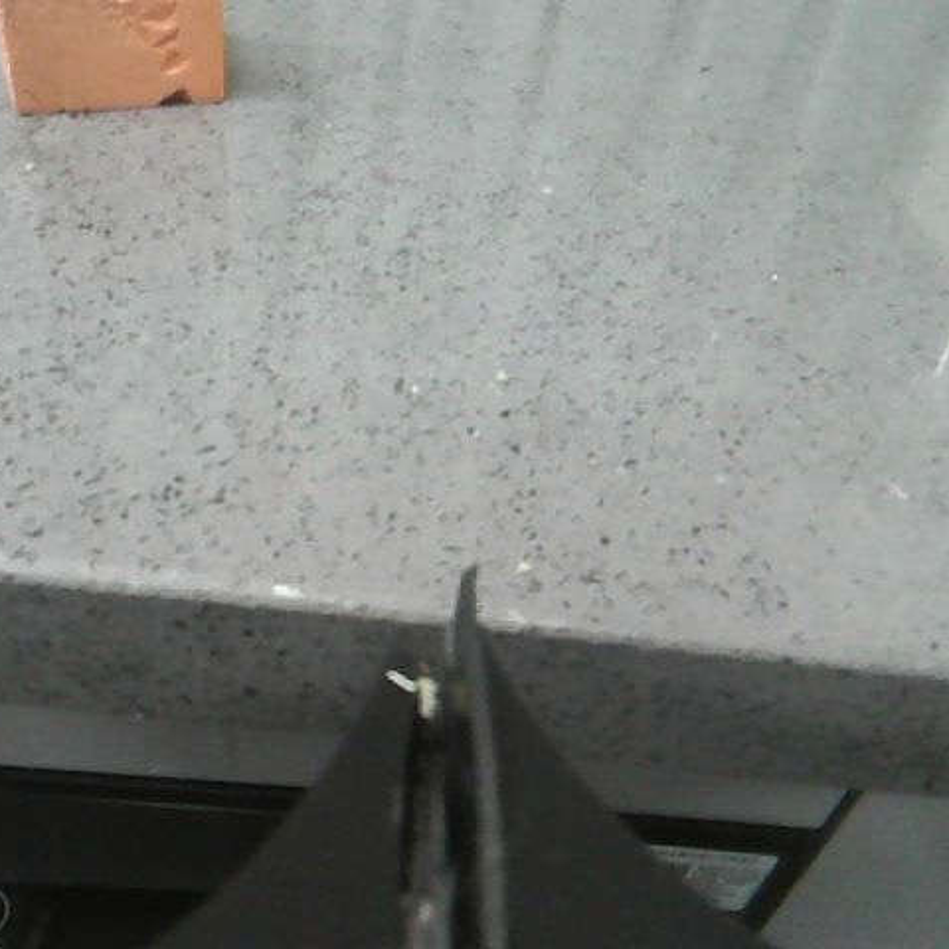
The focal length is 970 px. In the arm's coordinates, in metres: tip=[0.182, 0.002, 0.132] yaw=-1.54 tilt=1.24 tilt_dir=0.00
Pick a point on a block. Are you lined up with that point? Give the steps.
Block: at (76, 54)
Going straight down, the gripper lands at: (433, 840)
Offset right in the image ~ -0.103 m
Offset up in the image ~ 0.221 m
Image right, in the arm's axes = (cos(yaw), sin(yaw)) = (cos(-1.54), sin(-1.54)) = (0.031, -1.000)
Image up, in the arm's axes = (-sin(yaw), cos(yaw)) = (1.000, 0.031)
Move = offset right * image right + offset up * image up = -0.103 * (0.031, -1.000) + 0.221 * (1.000, 0.031) = (0.218, 0.110) m
New position = tip + move = (0.182, 0.002) + (0.218, 0.110) = (0.400, 0.112) m
Length of the move = sqrt(0.218**2 + 0.110**2) = 0.244 m
Lined up (within 0.02 m)? 0.244 >= 0.02, so no
